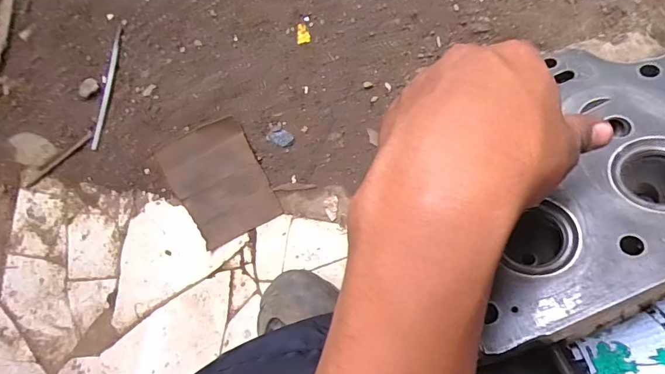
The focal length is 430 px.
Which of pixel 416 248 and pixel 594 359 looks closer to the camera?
pixel 416 248

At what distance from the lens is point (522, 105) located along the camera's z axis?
164mm

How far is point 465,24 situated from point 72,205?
1.239ft

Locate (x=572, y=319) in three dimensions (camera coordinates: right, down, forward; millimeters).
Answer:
(128, 70, 222)

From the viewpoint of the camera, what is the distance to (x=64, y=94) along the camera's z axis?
1.213 feet

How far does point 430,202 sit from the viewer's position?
0.462ft

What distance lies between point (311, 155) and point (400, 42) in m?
0.129

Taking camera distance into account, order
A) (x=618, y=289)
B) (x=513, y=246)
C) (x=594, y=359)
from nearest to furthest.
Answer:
(x=618, y=289) → (x=513, y=246) → (x=594, y=359)

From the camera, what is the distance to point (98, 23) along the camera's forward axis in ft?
1.216

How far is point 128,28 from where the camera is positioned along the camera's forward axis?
14.69 inches

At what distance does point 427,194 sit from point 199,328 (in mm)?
306

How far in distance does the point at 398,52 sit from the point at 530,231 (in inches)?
7.64

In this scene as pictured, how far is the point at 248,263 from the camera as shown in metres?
0.382

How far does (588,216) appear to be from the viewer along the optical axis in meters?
0.247

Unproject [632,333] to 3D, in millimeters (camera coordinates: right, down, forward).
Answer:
(248, 120, 344)

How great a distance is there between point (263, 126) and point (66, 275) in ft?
0.694

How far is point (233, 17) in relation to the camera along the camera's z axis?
0.377 metres

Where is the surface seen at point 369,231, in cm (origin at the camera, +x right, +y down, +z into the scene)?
(1.3, 1.6, 15.4)

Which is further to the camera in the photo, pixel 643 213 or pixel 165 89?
pixel 165 89

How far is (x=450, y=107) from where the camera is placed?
16.5 centimetres

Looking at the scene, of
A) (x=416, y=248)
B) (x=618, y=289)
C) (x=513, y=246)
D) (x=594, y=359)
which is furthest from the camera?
(x=594, y=359)

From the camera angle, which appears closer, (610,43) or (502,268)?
(502,268)

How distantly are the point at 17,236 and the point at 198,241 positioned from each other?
0.147 meters
